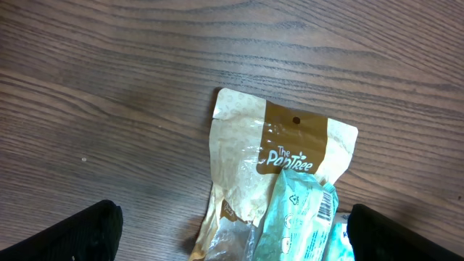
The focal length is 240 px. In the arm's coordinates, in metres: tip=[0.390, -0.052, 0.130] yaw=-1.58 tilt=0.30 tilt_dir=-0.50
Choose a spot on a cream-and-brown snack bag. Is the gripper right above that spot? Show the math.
Cream-and-brown snack bag: at (270, 138)
Spot straight below the gripper: (213, 147)
Gap right in the picture ≈ 0.048 m
Gap up in the picture ≈ 0.008 m
Picture right, in the arm's axes = (cos(yaw), sin(yaw)) = (cos(-1.58), sin(-1.58)) = (-0.009, -1.000)
Picture up, in the arm's axes = (-sin(yaw), cos(yaw)) = (1.000, -0.009)
Move = gap right × picture right + gap up × picture up = 0.048 × (-0.009, -1.000) + 0.008 × (1.000, -0.009) = (0.008, -0.048) m
Target = tip + move = (0.390, -0.052) + (0.008, -0.048) = (0.398, -0.100) m
Distance to move = √(0.008² + (-0.048)²) = 0.049 m
Lined up (within 0.02 m)? 0.049 ≥ 0.02, so no
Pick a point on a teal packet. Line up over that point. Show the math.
Teal packet: at (303, 206)
Spot straight below the gripper: (213, 147)
Gap right in the picture ≈ 0.075 m
Gap up in the picture ≈ -0.049 m
Picture right, in the arm's axes = (cos(yaw), sin(yaw)) = (cos(-1.58), sin(-1.58)) = (-0.009, -1.000)
Picture up, in the arm's axes = (-sin(yaw), cos(yaw)) = (1.000, -0.009)
Move = gap right × picture right + gap up × picture up = 0.075 × (-0.009, -1.000) + (-0.049) × (1.000, -0.009) = (-0.050, -0.075) m
Target = tip + move = (0.390, -0.052) + (-0.050, -0.075) = (0.340, -0.127) m
Distance to move = √((-0.050)² + (-0.075)²) = 0.090 m
Lined up already (within 0.02 m)? 0.090 ≥ 0.02, so no
